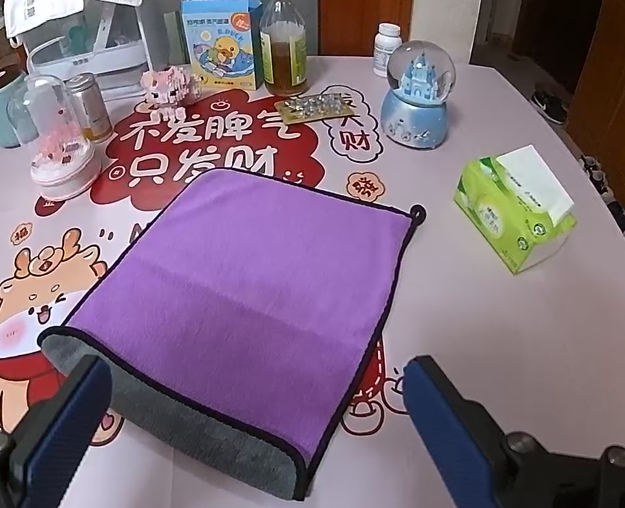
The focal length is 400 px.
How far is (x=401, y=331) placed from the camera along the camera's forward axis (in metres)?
0.381

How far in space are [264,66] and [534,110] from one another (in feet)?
1.777

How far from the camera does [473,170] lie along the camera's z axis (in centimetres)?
44.4

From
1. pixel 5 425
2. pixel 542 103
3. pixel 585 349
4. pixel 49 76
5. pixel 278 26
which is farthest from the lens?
pixel 542 103

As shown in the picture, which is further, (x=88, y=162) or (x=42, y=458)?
(x=88, y=162)

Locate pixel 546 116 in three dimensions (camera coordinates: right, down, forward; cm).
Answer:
(154.4, -86.4, 212.5)

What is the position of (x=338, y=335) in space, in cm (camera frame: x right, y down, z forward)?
(2.6, 7.8, 37.2)

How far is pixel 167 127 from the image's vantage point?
1.916 ft

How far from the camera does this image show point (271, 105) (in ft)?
2.060

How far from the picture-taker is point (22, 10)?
1.460 ft

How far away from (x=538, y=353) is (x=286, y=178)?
37.4cm

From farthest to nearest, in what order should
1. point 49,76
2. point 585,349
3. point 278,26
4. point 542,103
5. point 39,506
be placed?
point 542,103
point 278,26
point 49,76
point 585,349
point 39,506

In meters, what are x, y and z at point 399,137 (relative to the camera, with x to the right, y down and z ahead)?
(0.129, -0.166, 0.544)

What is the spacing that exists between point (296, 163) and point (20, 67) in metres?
0.544

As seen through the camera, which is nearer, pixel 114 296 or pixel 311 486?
pixel 311 486

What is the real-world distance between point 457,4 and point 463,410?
871 millimetres

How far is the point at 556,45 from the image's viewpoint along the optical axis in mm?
2376

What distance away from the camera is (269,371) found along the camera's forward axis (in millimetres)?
346

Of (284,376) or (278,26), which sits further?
(278,26)

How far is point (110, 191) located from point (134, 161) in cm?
6.6

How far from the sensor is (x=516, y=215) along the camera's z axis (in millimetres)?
400

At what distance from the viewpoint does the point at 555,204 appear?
402 mm

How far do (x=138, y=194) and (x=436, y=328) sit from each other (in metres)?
0.401
